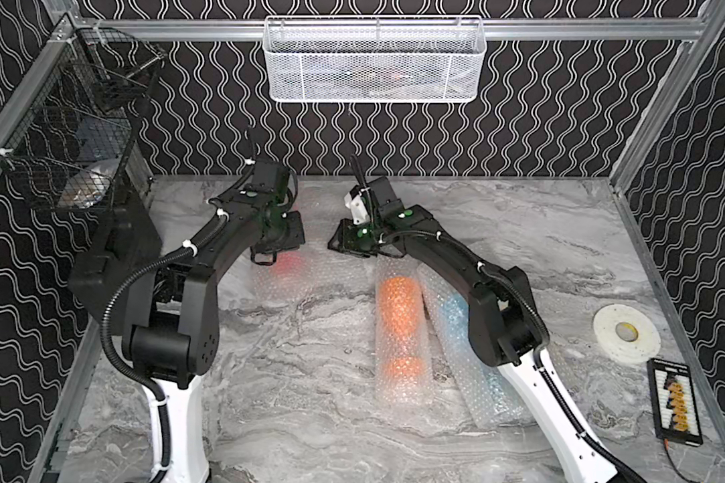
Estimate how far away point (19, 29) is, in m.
0.824
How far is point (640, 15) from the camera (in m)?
0.944
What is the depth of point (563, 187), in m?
1.221
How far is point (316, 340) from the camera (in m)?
0.962
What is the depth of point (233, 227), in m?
0.667
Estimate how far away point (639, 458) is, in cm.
82.7
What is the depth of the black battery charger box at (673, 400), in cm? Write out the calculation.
Endpoints: (667, 360), (679, 440)
Physical span ≈ 13.8 cm
Apparent span = √((679 − 667)² + (440 − 360)²) = 81 px
Focal length ≈ 500 px
Depth = focal length × physical span / apparent span = 500 × 13.8 / 81 = 85.2 cm
